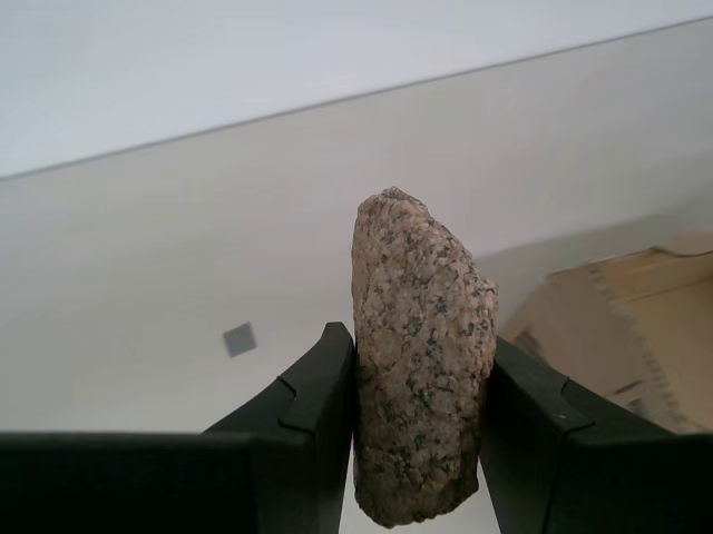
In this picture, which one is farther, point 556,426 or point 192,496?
point 556,426

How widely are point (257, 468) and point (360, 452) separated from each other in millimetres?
51

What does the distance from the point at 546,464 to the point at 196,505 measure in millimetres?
49

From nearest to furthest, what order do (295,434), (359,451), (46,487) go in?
(46,487), (295,434), (359,451)

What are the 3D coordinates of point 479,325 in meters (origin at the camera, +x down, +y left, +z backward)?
(0.009, -0.019, -0.075)

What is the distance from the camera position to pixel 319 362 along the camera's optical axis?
0.082m

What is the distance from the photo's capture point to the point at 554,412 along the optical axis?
63 millimetres

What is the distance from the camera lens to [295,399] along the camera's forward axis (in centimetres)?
6.7

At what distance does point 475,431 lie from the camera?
0.250ft

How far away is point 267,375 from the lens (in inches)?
12.09

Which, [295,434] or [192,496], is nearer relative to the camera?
[192,496]

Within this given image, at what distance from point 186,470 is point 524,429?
0.053 meters

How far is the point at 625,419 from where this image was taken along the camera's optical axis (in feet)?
0.200

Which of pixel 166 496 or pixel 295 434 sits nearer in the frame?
pixel 166 496

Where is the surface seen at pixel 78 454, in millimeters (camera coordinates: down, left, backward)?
(15, 23, -35)

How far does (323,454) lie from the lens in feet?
0.213

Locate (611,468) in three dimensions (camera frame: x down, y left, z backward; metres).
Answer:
(0.022, -0.027, -0.049)

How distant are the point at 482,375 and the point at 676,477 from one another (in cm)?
3.7

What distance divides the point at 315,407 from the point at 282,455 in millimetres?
19

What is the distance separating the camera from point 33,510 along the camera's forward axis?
0.121 ft

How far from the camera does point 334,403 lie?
2.79 inches

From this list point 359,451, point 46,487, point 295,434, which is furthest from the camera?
point 359,451
